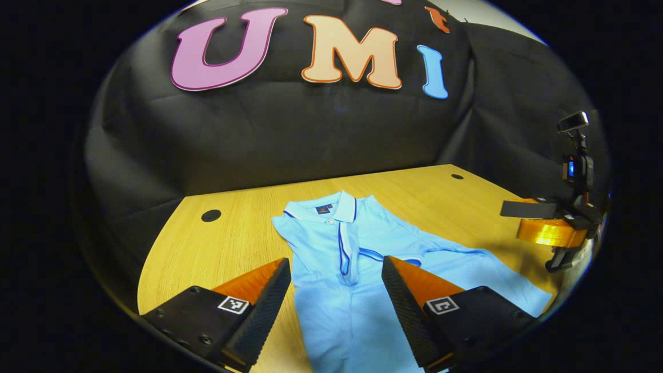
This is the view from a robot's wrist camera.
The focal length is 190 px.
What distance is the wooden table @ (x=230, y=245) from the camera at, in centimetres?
about 27.9 cm
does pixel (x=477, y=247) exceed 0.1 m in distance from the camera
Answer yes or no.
yes
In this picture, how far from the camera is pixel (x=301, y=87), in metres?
about 0.415 m
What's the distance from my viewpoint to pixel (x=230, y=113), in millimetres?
about 387 mm
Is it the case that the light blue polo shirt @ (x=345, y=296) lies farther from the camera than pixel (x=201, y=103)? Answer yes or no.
no
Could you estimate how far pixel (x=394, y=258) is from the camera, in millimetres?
about 134 mm
